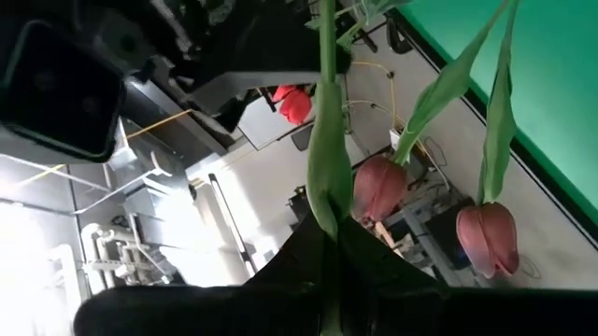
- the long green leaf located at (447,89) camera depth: 20.0 cm.
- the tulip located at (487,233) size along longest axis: 4.7 cm.
